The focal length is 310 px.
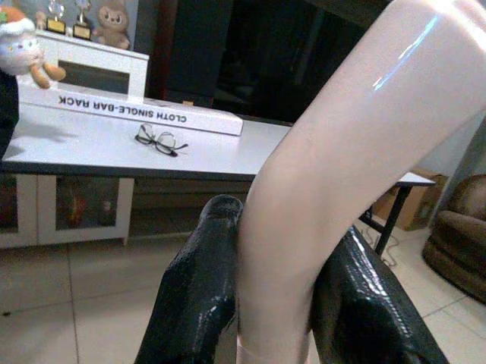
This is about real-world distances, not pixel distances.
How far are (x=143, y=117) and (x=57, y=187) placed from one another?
56.7 centimetres

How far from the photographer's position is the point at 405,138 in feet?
0.188

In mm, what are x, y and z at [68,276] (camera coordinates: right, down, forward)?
(-627, 351, 1100)

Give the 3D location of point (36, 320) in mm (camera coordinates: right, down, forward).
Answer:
(-617, 427, 918)

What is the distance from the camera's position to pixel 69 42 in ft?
3.302

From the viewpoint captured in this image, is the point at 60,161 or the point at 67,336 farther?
the point at 67,336

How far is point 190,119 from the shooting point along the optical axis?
0.883 metres

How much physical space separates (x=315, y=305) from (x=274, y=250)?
2.0cm

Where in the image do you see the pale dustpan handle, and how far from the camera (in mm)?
(342, 129), 58 mm

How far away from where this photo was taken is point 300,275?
2.56 inches

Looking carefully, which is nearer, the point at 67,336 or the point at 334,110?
the point at 334,110

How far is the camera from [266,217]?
0.208 feet

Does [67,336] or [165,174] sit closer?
[165,174]

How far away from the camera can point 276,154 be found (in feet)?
0.211

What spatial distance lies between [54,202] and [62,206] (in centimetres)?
3.3

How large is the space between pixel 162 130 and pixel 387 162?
31.15 inches

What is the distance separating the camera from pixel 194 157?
648 mm

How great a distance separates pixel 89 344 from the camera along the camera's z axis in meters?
0.887
